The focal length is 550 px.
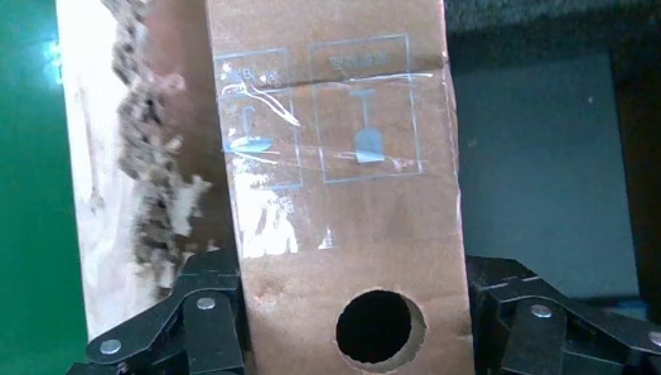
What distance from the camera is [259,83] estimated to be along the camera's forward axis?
130 mm

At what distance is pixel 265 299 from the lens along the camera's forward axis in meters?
0.13

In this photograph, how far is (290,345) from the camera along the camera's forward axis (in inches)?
5.21

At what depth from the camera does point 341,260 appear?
0.13m

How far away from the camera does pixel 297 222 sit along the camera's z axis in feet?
0.43

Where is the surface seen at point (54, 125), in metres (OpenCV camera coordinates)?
(-0.213, -0.048, 0.414)

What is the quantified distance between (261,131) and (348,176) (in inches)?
0.91

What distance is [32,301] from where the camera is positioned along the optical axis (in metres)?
0.42

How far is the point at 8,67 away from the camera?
1.374ft

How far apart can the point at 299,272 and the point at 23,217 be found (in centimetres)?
37.4

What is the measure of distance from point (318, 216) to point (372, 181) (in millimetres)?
15

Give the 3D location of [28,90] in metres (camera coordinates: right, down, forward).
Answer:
(-0.235, -0.076, 0.417)

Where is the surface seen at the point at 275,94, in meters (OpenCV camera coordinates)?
(-0.013, -0.022, 0.130)

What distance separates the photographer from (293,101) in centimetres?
13.1

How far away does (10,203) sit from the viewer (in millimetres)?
423
